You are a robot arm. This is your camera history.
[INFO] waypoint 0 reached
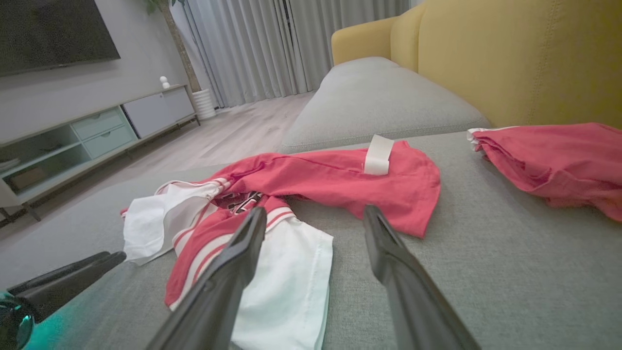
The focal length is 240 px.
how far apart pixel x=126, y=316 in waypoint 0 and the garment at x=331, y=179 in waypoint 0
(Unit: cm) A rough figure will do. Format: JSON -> {"result_cm": 24}
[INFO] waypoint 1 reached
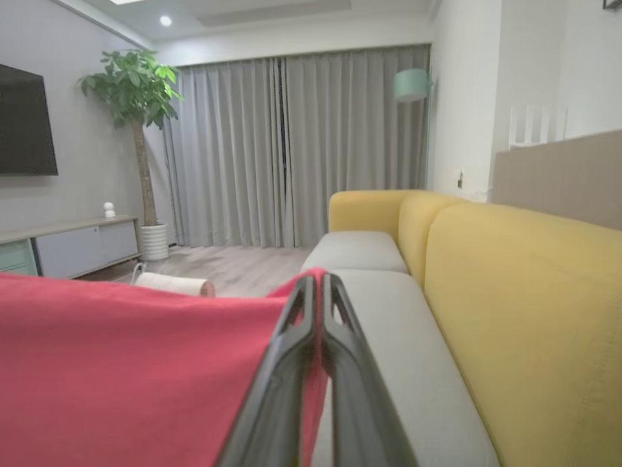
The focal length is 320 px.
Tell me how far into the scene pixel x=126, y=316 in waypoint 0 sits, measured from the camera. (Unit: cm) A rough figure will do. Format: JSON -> {"result_cm": 21}
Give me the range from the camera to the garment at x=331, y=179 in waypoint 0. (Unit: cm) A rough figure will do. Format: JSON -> {"result_cm": 27}
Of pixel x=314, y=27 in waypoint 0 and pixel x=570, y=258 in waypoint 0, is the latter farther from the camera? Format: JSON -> {"result": false}
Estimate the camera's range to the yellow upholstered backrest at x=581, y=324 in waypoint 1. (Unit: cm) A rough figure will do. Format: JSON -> {"result_cm": 39}
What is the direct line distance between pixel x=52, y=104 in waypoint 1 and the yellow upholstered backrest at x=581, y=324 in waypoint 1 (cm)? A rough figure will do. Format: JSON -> {"result_cm": 337}
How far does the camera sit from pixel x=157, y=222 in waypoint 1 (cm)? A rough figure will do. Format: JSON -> {"result_cm": 356}
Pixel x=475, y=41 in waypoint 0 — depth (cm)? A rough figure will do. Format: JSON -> {"result_cm": 65}
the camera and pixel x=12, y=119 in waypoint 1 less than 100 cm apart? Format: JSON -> {"result": false}
